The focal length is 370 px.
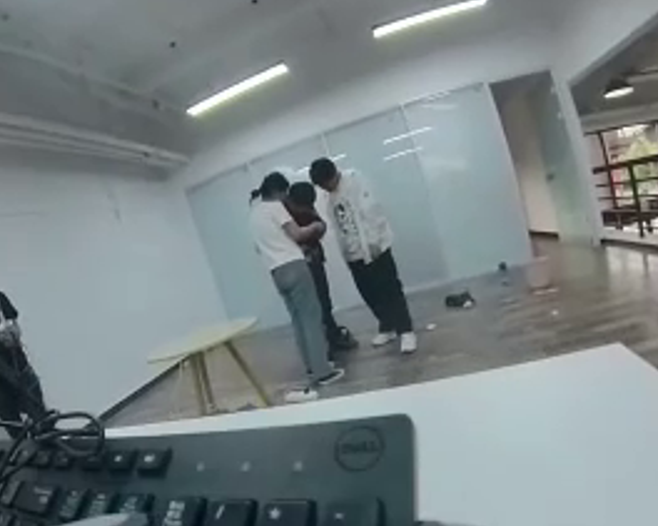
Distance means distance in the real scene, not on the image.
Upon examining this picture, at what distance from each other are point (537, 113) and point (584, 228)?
162.3cm

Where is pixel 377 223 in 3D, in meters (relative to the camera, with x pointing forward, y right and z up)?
(2.817, 0.354, 0.293)

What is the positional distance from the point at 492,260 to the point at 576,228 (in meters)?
1.302

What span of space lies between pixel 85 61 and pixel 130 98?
805 millimetres

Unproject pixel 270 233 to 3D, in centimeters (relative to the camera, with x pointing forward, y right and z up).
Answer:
(248.6, -37.8, 20.1)

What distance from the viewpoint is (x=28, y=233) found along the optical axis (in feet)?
8.849

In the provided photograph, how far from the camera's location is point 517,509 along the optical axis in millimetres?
196

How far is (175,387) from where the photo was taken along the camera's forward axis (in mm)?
3302

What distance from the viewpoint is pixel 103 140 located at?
130.32 inches

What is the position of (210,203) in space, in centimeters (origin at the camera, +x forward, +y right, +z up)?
(502.5, -157.1, 84.2)

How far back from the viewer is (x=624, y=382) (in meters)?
0.294

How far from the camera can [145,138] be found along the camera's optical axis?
4489mm

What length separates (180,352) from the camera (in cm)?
143.3

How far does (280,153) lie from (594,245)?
3989mm

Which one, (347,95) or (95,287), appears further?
(347,95)

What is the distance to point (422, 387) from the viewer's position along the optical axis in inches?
16.12

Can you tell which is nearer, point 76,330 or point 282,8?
point 76,330

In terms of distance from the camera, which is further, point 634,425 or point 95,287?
point 95,287

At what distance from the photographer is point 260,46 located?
428.9cm

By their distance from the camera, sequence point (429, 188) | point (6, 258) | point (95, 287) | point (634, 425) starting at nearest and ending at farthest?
point (634, 425), point (6, 258), point (95, 287), point (429, 188)

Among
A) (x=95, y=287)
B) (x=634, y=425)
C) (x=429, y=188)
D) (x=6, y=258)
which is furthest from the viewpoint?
(x=429, y=188)

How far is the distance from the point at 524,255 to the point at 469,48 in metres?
2.523

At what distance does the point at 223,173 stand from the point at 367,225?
9.485 feet
